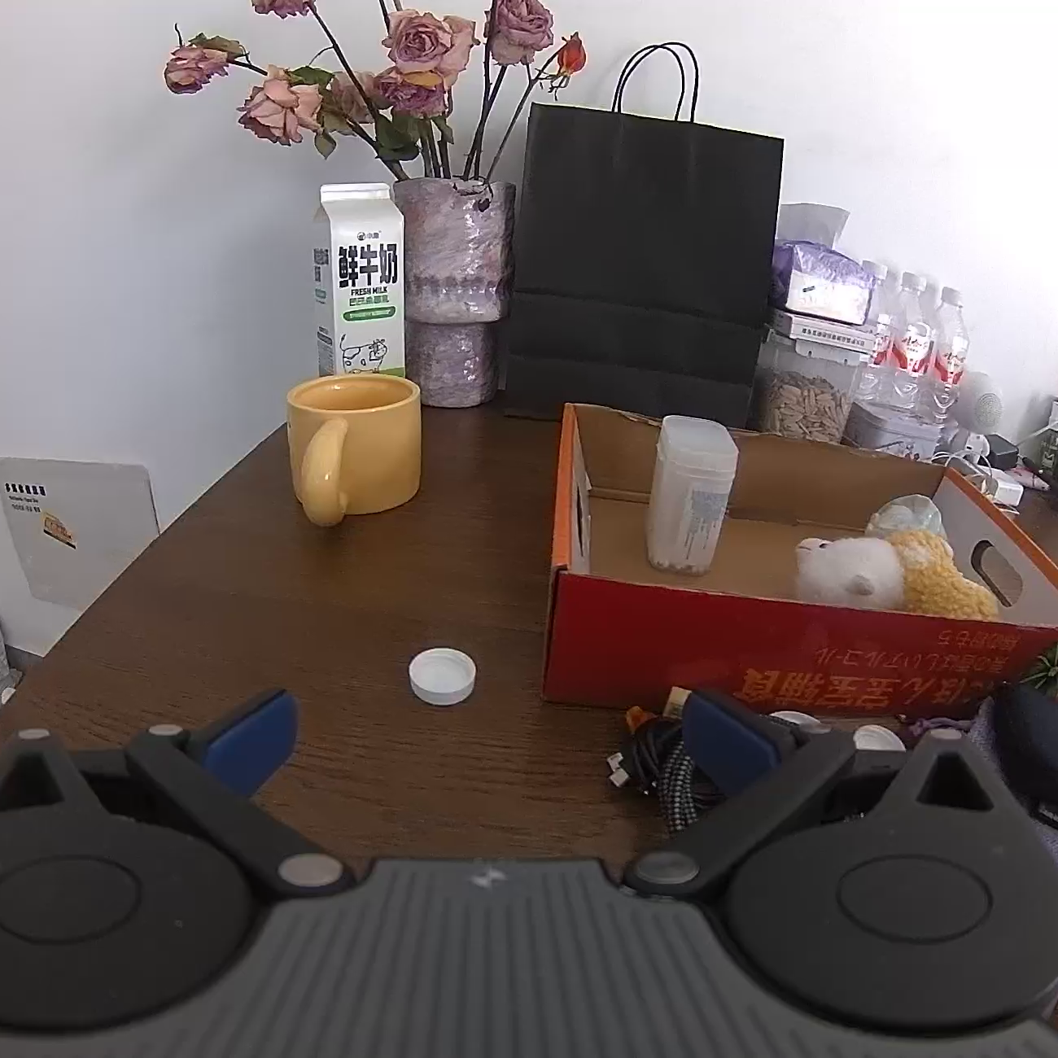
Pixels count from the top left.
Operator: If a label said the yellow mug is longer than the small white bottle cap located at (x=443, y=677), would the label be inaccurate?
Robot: No.
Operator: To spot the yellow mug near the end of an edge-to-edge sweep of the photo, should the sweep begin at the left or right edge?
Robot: Right.
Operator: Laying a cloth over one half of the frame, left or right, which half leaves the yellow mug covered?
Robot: Left.
